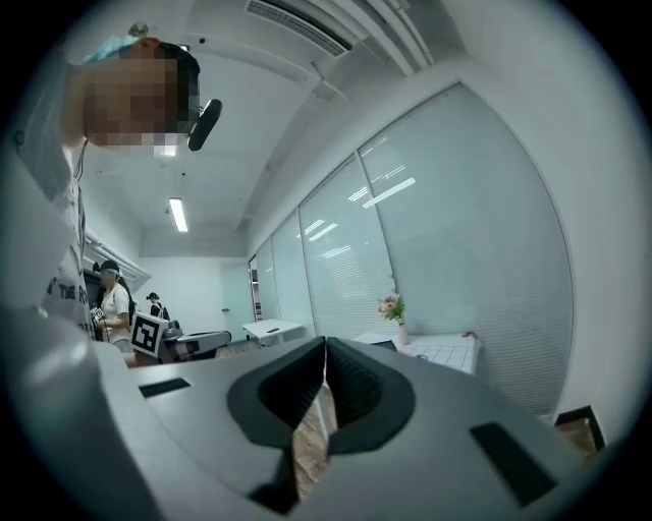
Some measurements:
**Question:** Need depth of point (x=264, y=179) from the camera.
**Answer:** Depth: 2.92 m.

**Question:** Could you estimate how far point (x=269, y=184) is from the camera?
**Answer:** It's about 3.11 m away.

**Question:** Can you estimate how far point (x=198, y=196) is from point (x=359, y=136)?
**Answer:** 3.47 m

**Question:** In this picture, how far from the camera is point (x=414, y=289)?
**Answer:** 0.95 m or so.

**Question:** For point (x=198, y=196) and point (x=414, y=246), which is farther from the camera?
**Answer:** That would be point (x=198, y=196).

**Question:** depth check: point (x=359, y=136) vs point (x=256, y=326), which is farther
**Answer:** I'd go with point (x=256, y=326).

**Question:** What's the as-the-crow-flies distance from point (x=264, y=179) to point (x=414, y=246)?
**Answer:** I get 3.21 m.

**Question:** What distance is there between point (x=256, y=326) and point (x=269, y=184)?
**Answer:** Around 2.91 m.

